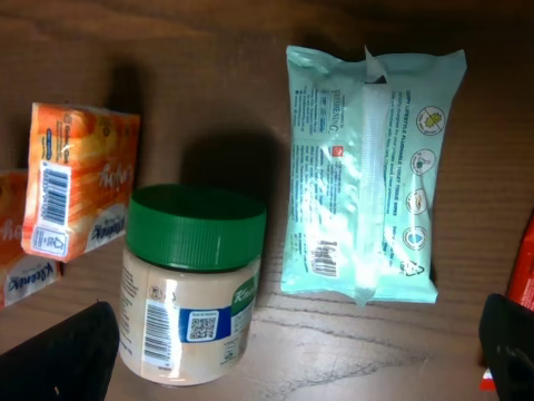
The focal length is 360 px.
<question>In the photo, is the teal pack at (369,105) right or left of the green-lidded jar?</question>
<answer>right</answer>
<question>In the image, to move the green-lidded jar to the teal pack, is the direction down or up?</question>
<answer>up</answer>
